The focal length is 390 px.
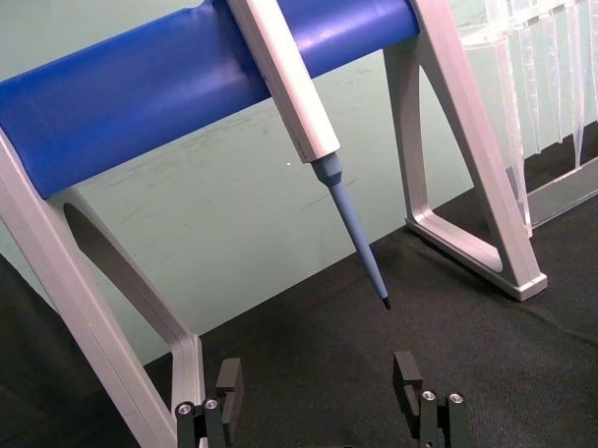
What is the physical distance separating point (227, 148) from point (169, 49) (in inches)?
16.35

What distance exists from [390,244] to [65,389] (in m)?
0.514

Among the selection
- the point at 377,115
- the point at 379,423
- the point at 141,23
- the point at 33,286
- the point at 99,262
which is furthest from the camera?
the point at 377,115

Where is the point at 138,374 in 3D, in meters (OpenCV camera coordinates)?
(-0.100, 0.093, 0.241)

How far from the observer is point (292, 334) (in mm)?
356

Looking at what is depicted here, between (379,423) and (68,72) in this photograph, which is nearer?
(68,72)

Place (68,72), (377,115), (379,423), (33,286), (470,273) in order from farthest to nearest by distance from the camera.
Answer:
(377,115)
(33,286)
(470,273)
(379,423)
(68,72)

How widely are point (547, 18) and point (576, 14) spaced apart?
0.035 m

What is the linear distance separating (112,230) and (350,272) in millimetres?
419

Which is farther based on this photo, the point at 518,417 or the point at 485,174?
the point at 485,174

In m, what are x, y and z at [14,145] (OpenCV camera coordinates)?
(-0.164, -0.045, 0.222)

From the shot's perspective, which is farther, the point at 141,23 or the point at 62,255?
the point at 141,23

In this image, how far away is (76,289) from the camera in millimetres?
228

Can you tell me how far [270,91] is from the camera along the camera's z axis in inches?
8.79

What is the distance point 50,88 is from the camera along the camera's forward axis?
8.73 inches

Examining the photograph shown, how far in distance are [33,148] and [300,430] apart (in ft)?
0.806

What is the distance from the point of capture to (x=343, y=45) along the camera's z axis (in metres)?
0.249

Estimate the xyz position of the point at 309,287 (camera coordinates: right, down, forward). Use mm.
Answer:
(11, 66, 410)

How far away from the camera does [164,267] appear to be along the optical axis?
2.207 feet

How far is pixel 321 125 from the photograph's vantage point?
0.223 m

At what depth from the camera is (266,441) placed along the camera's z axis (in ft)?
0.884

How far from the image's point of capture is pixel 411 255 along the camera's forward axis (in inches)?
15.14

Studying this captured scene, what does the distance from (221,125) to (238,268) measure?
260mm
